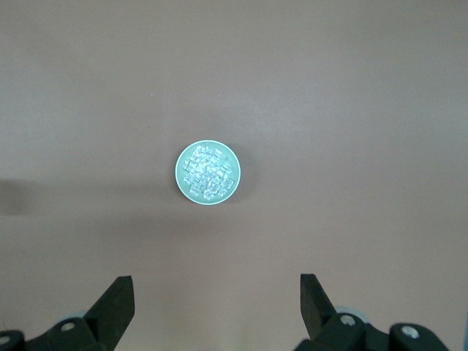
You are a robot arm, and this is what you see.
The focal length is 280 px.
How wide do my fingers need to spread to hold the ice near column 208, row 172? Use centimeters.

9.7

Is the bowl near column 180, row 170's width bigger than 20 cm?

Nope.

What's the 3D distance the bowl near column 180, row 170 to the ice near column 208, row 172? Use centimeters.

5.9

